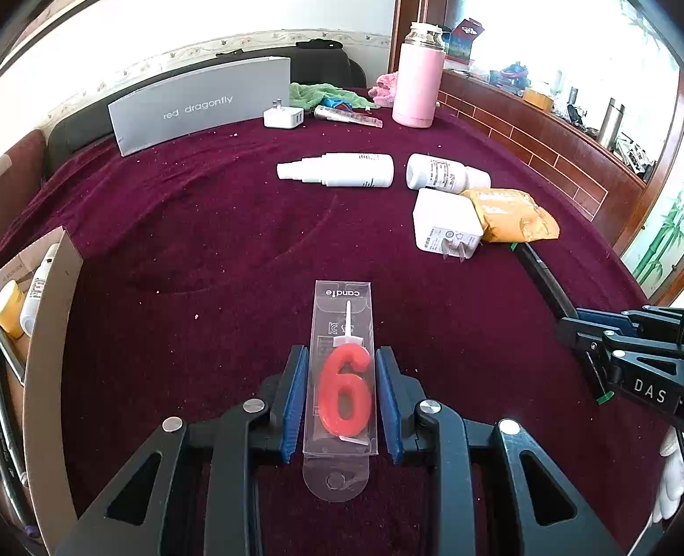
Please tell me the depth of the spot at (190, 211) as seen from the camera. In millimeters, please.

193mm

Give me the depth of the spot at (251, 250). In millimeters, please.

168mm

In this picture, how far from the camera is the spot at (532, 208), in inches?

6.6in

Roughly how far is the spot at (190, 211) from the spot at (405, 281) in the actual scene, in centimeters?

17.6cm

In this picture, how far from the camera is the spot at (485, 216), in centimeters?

17.7cm

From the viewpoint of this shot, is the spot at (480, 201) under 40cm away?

yes

